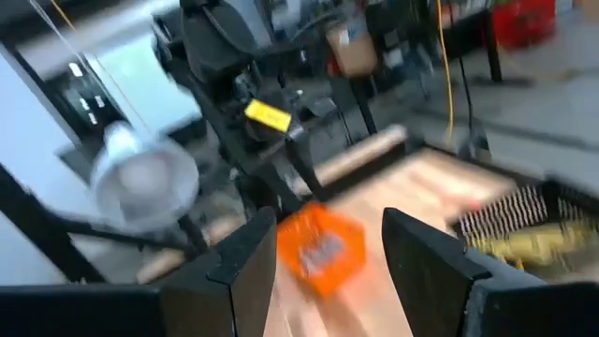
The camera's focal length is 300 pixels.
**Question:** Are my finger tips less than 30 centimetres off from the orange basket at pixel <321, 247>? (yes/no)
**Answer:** no

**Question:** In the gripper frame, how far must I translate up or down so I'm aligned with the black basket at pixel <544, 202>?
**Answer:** down 12.6 centimetres

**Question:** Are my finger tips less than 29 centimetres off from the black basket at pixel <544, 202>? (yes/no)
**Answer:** no

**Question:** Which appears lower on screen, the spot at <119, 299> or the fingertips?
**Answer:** the spot at <119, 299>

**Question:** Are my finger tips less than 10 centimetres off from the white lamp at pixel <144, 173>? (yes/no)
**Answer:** no

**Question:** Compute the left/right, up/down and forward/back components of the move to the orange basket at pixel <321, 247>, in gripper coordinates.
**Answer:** right 1.6 centimetres, down 25.9 centimetres, forward 34.9 centimetres

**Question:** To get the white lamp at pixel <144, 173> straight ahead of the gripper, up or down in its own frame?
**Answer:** down

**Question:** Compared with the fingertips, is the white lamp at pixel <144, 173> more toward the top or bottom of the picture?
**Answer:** top

